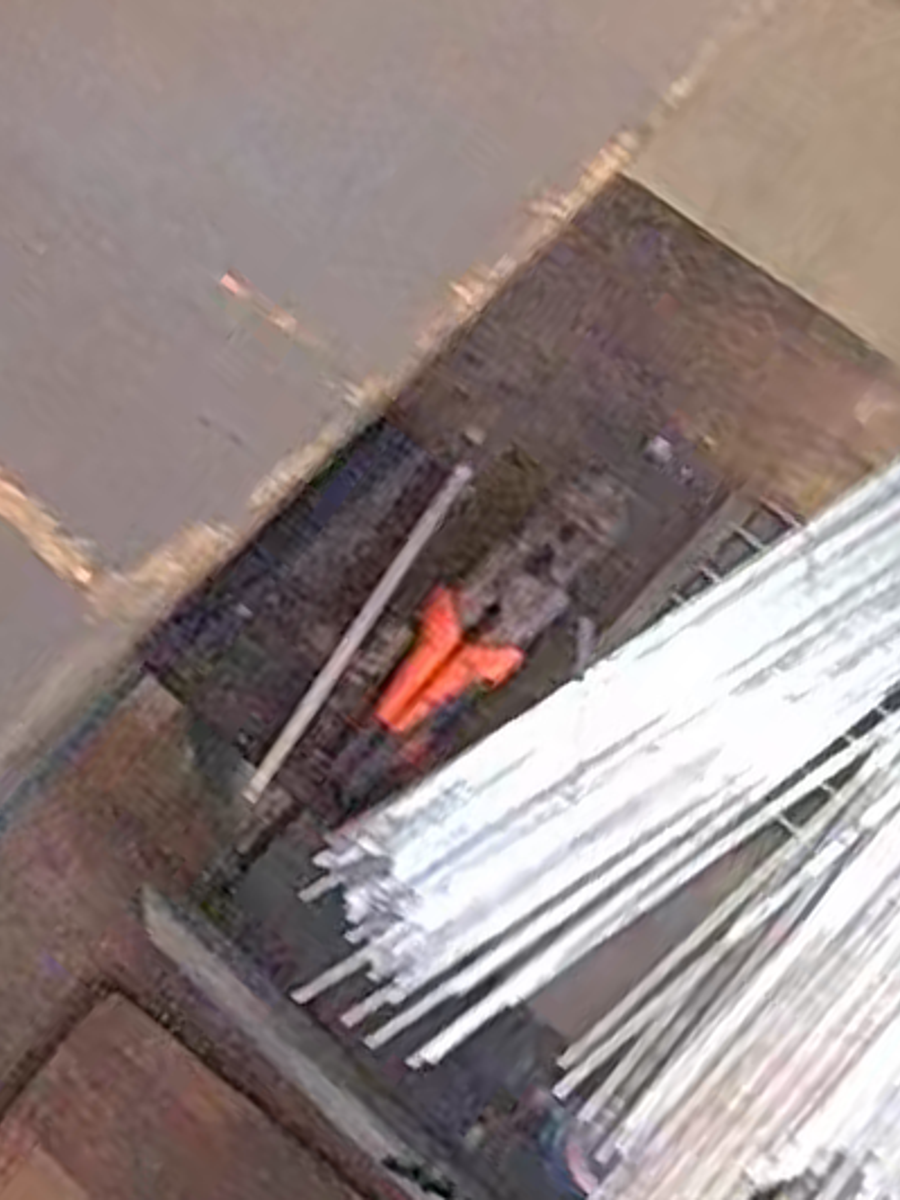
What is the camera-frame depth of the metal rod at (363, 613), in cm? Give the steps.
Edge pixels: (469, 461), (246, 802)
True size across the line of sight ~ 19.5 cm
Apparent size = sqrt((469 - 246)**2 + (802 - 461)**2) = 407 px
Focal length ~ 1490 px
Distance from the camera = focal length * true size / apparent size = 1490 * 19.5 / 407 = 71.4 cm
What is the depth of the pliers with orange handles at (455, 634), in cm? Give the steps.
Edge pixels: (326, 782), (625, 483)
True size across the line of sight ~ 20.1 cm
Apparent size = sqrt((625 - 326)**2 + (782 - 483)**2) = 423 px
Distance from the camera = focal length * true size / apparent size = 1490 * 20.1 / 423 = 70.8 cm
